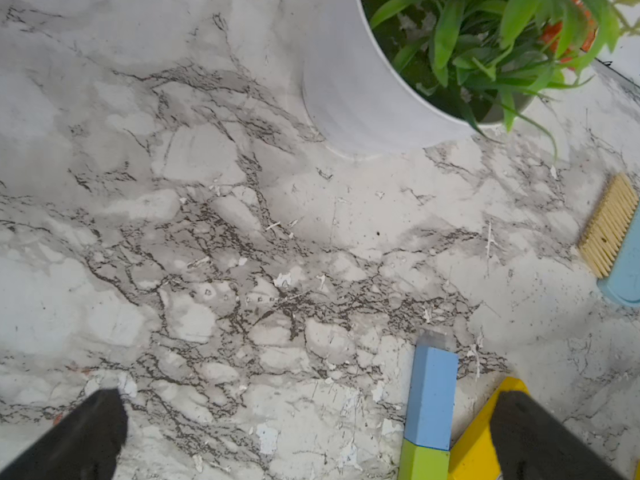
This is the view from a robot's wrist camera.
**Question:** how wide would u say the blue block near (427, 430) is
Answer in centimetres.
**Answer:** about 3.3 cm

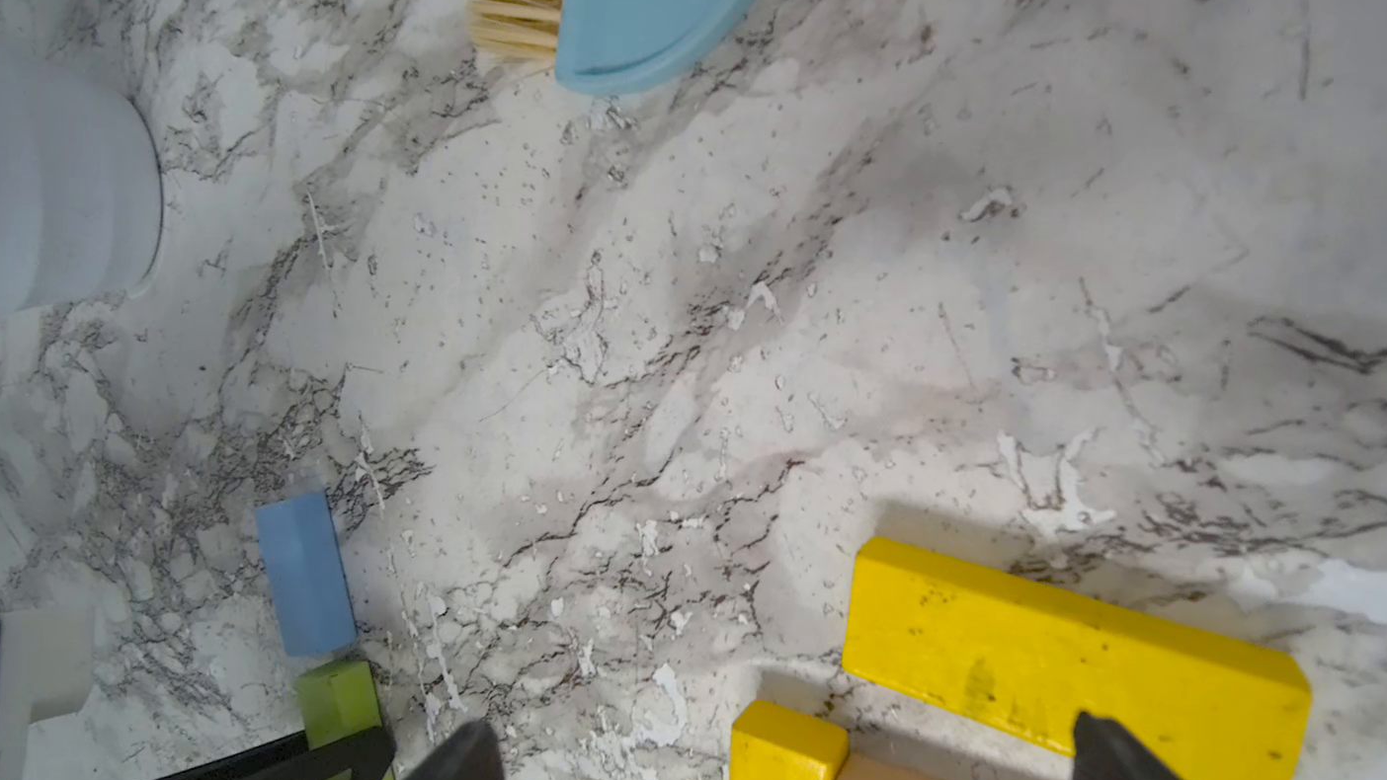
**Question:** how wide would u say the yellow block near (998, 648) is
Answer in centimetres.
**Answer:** about 3.2 cm

